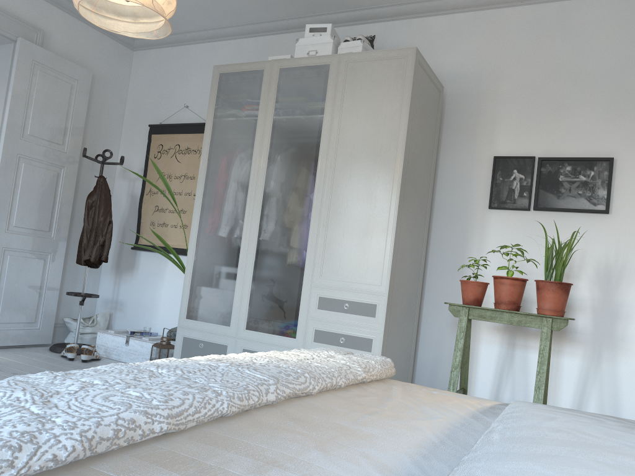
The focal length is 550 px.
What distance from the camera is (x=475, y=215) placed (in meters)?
3.57

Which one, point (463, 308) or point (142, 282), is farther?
point (142, 282)

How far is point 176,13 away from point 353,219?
2.56 meters

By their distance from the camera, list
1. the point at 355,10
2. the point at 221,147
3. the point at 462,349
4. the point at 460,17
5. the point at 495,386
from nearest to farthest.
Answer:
the point at 462,349
the point at 495,386
the point at 460,17
the point at 355,10
the point at 221,147

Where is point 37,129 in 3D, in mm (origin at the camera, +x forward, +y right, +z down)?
(4303, -2191, -931)

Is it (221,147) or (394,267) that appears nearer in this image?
(394,267)

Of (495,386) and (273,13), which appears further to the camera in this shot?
(273,13)

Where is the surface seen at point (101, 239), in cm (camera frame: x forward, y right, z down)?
(442, -174, -7)

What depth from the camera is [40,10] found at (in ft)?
14.2

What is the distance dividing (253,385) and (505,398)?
279 cm

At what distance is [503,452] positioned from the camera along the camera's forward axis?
75 centimetres

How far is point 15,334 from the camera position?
168 inches

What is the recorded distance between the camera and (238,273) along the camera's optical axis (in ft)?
11.4

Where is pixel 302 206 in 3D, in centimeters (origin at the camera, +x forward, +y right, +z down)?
(595, -16, -45)

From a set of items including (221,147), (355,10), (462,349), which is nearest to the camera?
(462,349)

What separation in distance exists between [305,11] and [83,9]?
2.57 meters

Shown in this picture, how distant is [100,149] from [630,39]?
13.7 ft

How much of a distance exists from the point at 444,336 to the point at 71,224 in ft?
10.7

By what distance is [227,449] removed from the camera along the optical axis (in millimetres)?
742

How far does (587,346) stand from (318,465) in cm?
293

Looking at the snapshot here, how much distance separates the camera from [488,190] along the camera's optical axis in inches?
140

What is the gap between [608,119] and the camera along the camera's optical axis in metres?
3.27

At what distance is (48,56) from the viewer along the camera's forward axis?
4.33 meters
